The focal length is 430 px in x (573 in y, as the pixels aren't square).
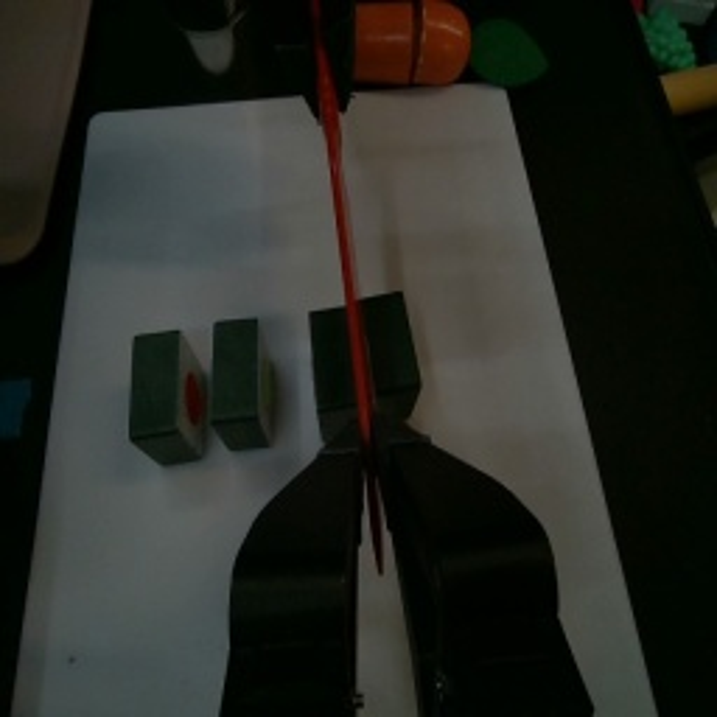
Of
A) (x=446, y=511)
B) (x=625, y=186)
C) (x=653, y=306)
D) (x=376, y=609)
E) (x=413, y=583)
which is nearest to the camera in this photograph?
(x=446, y=511)

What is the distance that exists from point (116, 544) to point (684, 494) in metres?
0.259

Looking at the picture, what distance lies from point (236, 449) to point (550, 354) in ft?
0.523

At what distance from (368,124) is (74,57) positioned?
19.4cm

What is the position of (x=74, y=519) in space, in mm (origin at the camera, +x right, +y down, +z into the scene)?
(-131, 54, 195)

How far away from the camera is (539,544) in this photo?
73 mm

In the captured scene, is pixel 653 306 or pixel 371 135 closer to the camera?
pixel 653 306

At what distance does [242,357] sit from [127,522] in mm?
80

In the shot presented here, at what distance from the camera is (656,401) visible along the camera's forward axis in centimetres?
21.2

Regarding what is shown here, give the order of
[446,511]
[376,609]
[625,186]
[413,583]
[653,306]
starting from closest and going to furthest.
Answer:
[446,511] → [413,583] → [376,609] → [653,306] → [625,186]

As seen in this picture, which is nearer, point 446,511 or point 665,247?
point 446,511

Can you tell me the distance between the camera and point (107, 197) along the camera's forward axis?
10.07 inches

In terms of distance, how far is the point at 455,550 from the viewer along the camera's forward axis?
7.3 cm

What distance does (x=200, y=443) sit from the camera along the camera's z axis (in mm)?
199

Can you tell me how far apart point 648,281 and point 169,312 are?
0.261 m

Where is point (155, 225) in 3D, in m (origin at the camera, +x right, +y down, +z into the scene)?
(-0.119, -0.059, 0.249)

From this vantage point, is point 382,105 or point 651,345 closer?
point 651,345

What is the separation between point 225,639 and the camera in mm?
177

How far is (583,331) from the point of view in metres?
0.225

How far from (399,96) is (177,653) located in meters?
0.266

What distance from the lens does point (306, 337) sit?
22.4 cm

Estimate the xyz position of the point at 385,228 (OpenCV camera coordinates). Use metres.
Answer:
(0.014, -0.057, 0.248)

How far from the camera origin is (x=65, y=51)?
0.284 m
